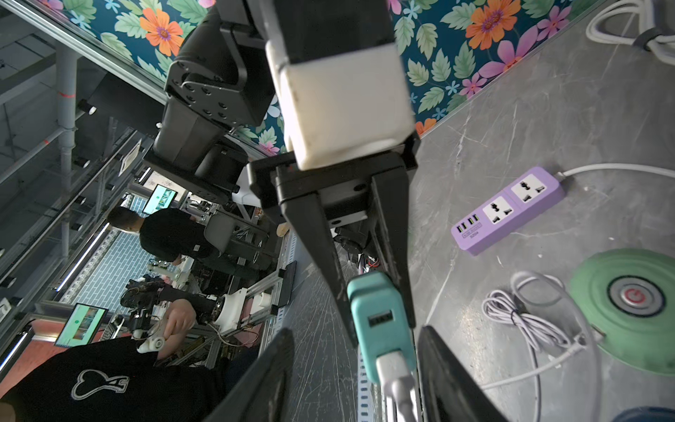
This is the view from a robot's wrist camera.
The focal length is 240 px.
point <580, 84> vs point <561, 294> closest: point <561, 294>
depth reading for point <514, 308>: 12.5in
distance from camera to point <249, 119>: 7.8in
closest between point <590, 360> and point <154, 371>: point <590, 360>
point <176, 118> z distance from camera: 8.7in
